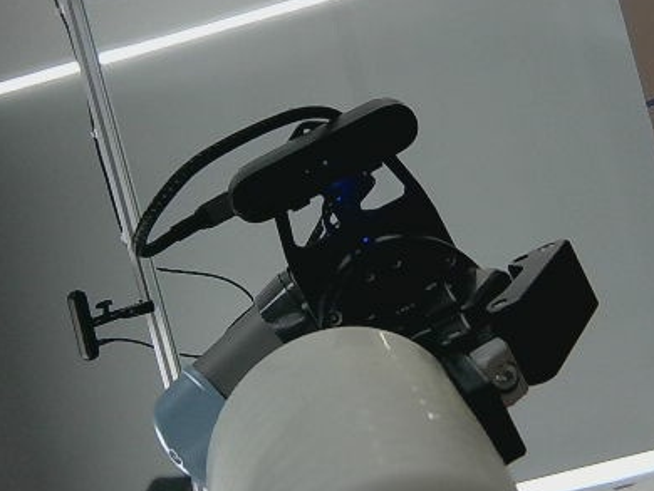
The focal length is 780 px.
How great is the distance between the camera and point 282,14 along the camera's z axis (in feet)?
7.785

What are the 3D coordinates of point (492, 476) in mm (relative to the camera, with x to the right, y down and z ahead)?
(31, 44, 149)

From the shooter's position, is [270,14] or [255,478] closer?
[255,478]

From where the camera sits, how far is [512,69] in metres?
2.274

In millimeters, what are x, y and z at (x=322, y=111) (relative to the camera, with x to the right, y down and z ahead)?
(-2, -60, 347)

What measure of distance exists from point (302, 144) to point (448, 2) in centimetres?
210.8

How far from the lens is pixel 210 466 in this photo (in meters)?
0.192

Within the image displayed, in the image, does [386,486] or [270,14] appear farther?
[270,14]

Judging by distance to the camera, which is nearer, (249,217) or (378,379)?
(378,379)

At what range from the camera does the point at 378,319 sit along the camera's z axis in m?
0.310

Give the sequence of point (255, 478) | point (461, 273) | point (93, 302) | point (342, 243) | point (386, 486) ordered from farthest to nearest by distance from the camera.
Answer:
point (93, 302) → point (342, 243) → point (461, 273) → point (255, 478) → point (386, 486)

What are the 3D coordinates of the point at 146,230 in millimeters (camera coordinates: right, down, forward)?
(-86, -7, 379)

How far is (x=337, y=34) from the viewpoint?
2346mm

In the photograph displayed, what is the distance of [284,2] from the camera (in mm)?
2364

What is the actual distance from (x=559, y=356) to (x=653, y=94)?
1123 millimetres

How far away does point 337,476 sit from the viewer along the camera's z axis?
0.477 ft

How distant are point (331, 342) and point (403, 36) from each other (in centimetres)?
222.6

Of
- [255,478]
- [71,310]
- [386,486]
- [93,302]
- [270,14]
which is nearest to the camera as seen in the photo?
[386,486]

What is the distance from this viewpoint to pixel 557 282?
262 millimetres

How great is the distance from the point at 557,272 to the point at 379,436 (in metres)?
0.133

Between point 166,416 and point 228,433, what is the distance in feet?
0.907

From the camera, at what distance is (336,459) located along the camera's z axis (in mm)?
150

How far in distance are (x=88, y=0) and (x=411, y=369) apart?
144.5 centimetres
